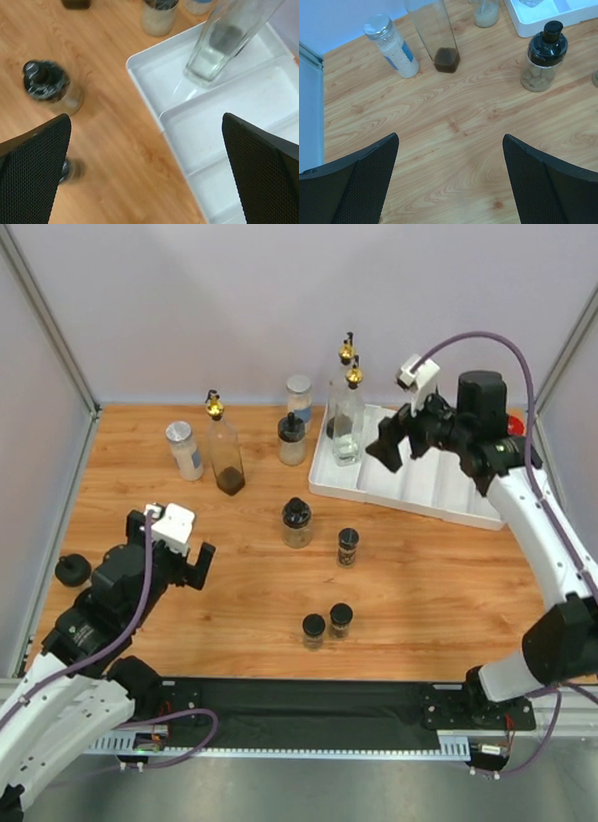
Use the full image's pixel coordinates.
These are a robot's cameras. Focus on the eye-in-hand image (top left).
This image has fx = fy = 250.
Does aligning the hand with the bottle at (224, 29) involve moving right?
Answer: yes
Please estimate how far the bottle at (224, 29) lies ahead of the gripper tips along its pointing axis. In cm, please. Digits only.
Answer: 16.4
